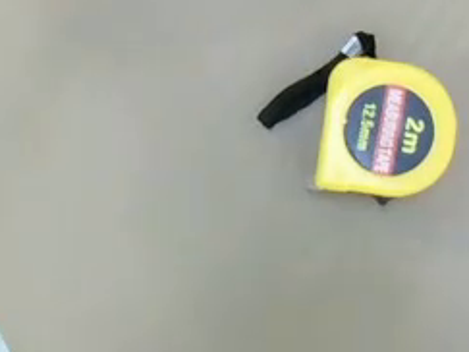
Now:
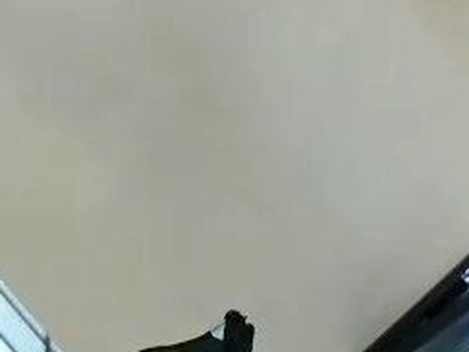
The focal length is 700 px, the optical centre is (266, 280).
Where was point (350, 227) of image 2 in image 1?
[467, 297]
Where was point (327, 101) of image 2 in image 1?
[460, 111]
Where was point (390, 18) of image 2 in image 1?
out of view
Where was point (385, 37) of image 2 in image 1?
out of view
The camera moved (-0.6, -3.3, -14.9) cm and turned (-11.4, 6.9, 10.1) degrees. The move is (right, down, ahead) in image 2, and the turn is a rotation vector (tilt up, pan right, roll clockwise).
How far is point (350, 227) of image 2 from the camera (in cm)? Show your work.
Match in image 1: (467, 297)
Lens distortion: too large to triangulate
Estimated depth ≈ 46.8 cm
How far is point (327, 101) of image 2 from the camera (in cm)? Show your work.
Match in image 1: (460, 111)
Lens distortion: too large to triangulate
Estimated depth ≈ 43.9 cm
